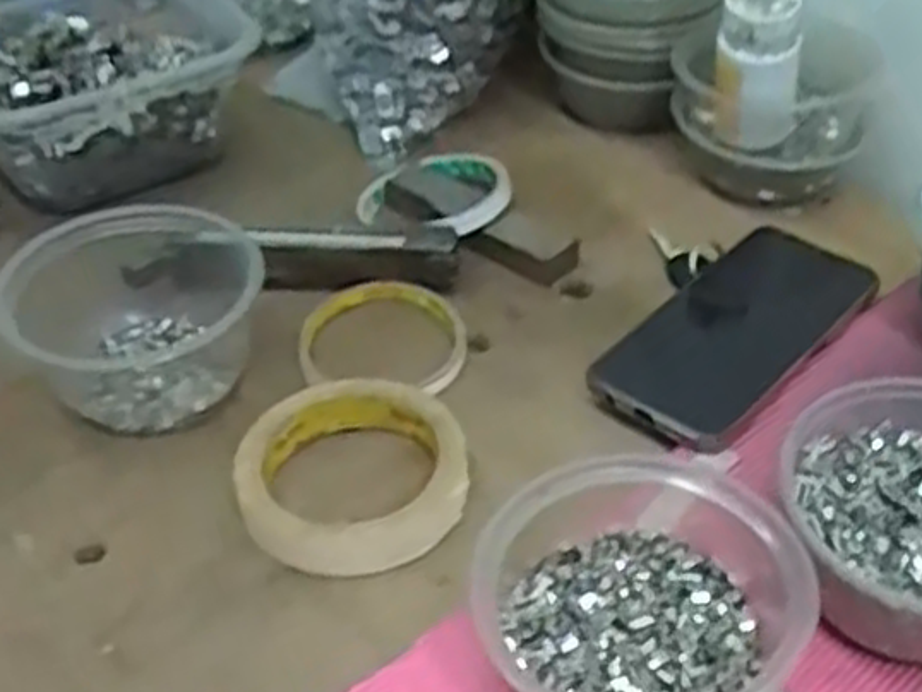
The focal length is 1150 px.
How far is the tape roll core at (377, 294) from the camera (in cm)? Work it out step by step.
Edges: (300, 330), (467, 343)
True size ≈ 8.5 cm
Apparent size = √((467 - 300)² + (343 - 330)²) = 168 px
Distance = focal length · true size / apparent size = 1150 · 8.5 / 168 = 58.2 cm
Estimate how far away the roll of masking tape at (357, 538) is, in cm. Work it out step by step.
Edges: (232, 476), (469, 476)
True size ≈ 10.5 cm
Apparent size = 469 - 232 = 237 px
Distance = focal length · true size / apparent size = 1150 · 10.5 / 237 = 50.9 cm
